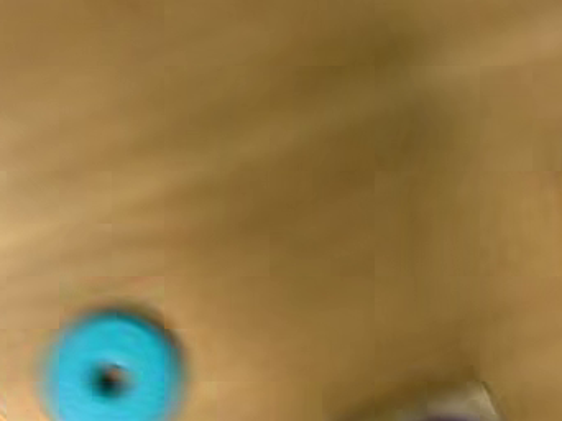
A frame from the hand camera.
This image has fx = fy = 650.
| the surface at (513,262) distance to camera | 35.9cm |
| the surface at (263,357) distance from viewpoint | 32.8cm |
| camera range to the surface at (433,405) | 31.9cm |
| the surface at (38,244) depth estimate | 32.0cm |
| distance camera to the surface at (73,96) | 33.6cm |
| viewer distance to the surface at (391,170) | 35.6cm |
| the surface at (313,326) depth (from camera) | 33.5cm |
